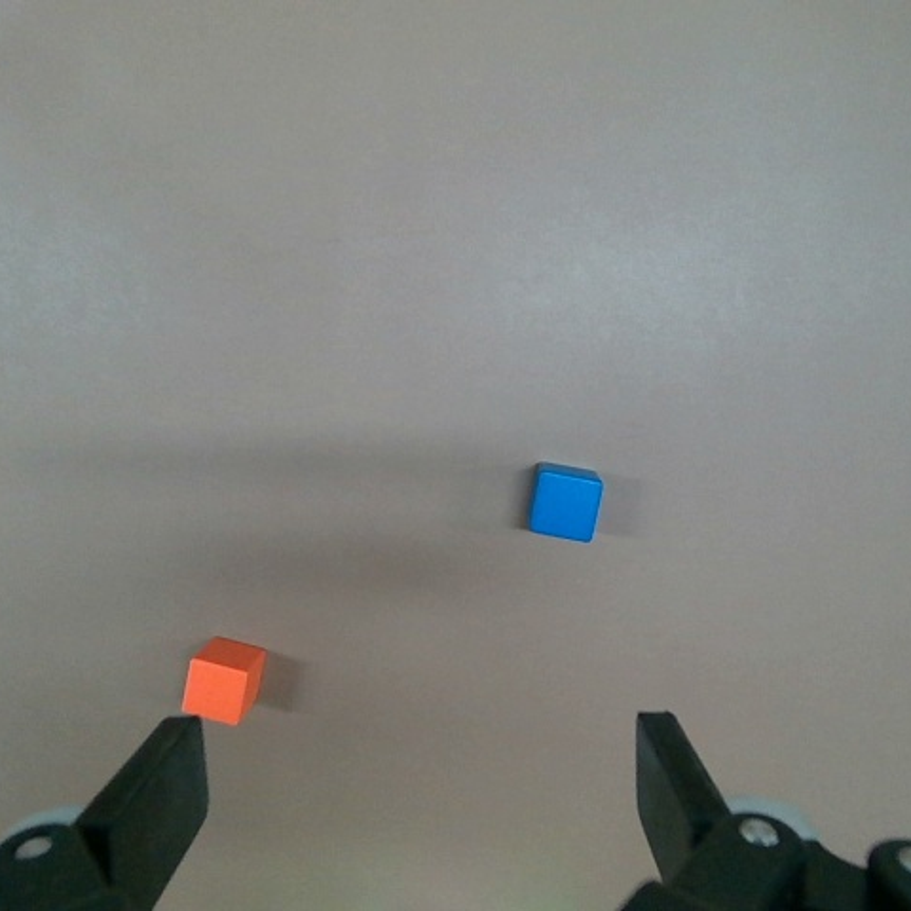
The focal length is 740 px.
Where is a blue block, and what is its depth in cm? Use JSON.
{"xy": [568, 492], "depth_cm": 56.8}
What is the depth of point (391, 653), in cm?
64.7
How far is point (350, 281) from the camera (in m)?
0.60
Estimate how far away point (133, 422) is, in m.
0.63
